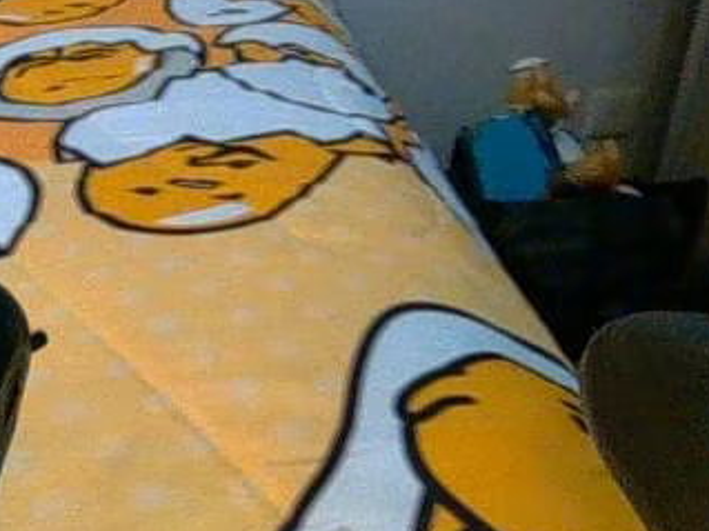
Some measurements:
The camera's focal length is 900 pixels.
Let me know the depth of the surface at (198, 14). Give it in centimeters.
71.9 cm.
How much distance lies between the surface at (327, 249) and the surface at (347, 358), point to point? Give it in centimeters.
7.7 cm.
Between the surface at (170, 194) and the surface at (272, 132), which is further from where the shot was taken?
The surface at (272, 132).
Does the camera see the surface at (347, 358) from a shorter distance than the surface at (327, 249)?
Yes.
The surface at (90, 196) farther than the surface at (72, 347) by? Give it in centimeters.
10.3 cm.
